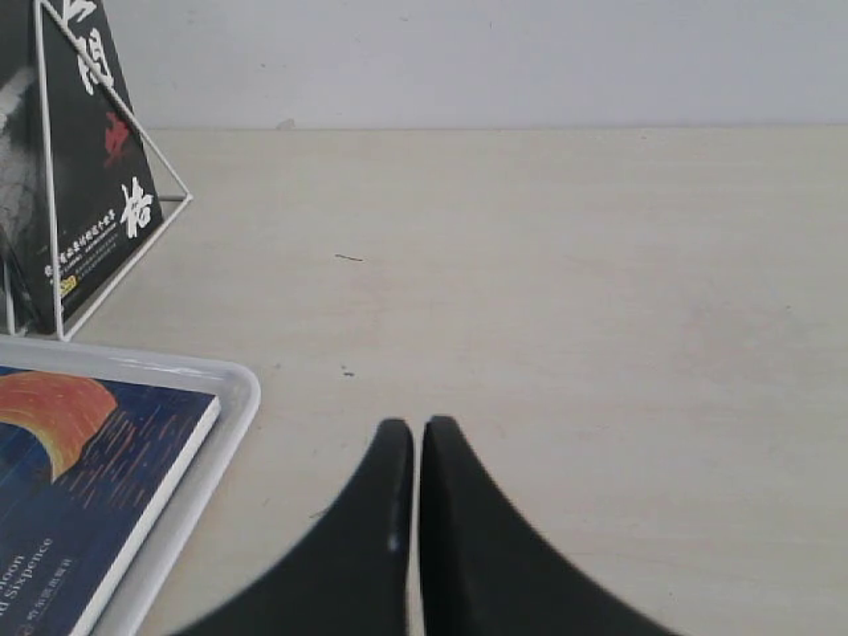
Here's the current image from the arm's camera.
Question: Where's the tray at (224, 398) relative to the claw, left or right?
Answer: Left.

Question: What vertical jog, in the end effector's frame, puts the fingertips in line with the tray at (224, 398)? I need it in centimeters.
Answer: 10.2 cm down.

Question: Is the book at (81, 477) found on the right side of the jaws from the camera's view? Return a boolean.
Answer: False

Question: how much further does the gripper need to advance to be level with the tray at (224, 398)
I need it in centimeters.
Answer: ~20.5 cm.

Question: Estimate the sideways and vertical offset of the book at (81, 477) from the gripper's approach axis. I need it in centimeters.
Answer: 14.8 cm to the left, 10.7 cm down.

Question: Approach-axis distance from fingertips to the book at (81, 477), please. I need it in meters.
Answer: ~0.144 m.

